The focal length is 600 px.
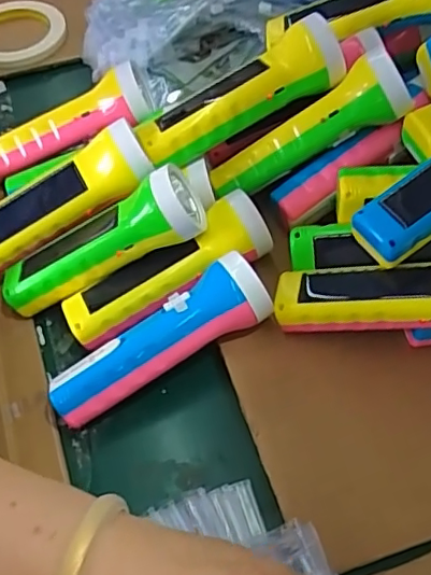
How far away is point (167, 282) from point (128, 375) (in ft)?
0.25

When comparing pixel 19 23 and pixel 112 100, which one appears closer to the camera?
pixel 112 100

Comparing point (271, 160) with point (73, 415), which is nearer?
point (73, 415)

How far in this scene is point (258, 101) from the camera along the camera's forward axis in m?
0.45

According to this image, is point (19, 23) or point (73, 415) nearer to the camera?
point (73, 415)

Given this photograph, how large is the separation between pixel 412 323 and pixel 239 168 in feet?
0.60

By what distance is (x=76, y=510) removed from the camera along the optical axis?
0.904ft

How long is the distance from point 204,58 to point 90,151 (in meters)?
0.17

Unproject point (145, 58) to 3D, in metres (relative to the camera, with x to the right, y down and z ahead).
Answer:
(-0.062, -0.203, 0.555)

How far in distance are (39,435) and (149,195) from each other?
191 millimetres

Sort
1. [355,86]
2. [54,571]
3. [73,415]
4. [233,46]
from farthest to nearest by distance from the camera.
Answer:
[233,46]
[355,86]
[73,415]
[54,571]

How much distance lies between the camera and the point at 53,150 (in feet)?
1.75

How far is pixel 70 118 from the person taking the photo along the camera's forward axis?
1.737 ft

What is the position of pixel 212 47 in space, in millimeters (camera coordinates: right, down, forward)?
(-3, -218, 568)

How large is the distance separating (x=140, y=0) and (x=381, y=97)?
0.27 m

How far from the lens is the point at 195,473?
0.41 metres

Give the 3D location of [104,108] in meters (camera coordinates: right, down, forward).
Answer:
(-0.093, -0.149, 0.521)

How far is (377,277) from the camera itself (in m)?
0.41

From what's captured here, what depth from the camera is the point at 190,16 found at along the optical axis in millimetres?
542

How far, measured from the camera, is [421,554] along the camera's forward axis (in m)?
0.36

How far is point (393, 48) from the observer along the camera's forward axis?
511 mm

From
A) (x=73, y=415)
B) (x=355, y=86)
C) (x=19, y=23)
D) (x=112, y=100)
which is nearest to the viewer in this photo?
(x=73, y=415)

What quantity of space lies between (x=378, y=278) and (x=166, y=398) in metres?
0.18
